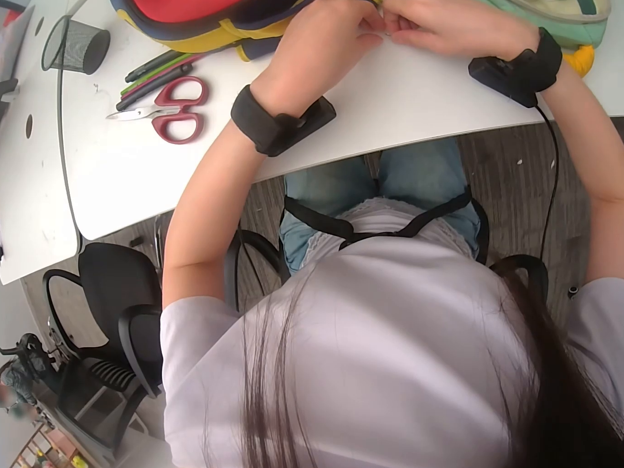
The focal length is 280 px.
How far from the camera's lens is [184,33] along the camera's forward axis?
0.583 feet

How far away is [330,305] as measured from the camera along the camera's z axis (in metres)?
0.19

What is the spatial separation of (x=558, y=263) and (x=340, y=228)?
108.8 centimetres

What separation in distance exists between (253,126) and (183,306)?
16.2cm

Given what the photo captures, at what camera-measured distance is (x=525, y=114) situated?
21.1 cm

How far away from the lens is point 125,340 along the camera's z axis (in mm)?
565

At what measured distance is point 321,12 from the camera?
0.514 feet

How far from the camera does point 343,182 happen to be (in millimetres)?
469

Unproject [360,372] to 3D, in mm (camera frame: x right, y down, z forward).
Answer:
(27, 80, 147)

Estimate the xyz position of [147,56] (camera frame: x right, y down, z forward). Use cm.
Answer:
(-23.3, -24.1, 28.2)

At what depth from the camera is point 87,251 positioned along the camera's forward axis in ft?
2.62

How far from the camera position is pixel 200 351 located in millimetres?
204

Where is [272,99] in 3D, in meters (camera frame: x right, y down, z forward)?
(-0.028, -0.090, 0.172)

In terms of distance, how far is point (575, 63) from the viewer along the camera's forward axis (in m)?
0.14

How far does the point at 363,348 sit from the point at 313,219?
26.7cm
